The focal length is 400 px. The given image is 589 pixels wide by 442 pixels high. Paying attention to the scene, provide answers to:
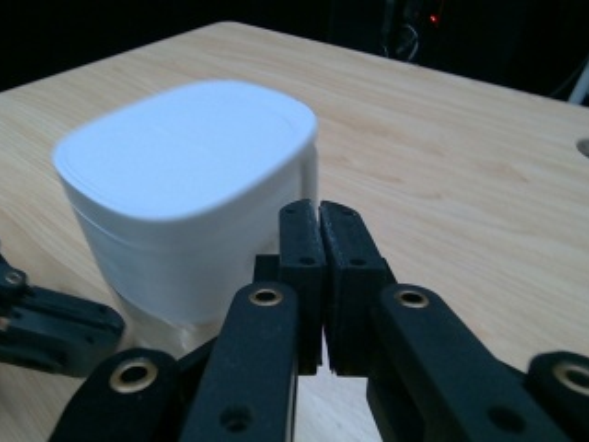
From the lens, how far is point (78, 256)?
25.3cm

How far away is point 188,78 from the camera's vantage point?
46.6 cm

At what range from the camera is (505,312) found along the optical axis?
227 millimetres

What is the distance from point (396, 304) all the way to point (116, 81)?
1.581 ft

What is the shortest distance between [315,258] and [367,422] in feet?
0.438

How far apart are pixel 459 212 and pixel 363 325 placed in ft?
0.781

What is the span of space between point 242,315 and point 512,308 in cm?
21.1

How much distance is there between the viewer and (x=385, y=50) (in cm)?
167.9

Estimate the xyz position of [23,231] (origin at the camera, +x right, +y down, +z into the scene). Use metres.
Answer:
(-0.188, 0.007, 0.270)

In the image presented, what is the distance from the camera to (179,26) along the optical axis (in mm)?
1072

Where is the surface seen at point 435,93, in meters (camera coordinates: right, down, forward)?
(0.154, -0.141, 0.443)

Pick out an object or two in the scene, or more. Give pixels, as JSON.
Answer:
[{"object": "white lid", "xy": [183, 153]}]

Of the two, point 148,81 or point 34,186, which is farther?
point 148,81

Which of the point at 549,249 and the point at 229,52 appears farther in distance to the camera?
the point at 229,52

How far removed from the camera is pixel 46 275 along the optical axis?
24.2 centimetres

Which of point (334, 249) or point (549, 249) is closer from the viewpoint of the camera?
point (334, 249)

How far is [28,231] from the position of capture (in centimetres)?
27.0

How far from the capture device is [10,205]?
0.951 feet
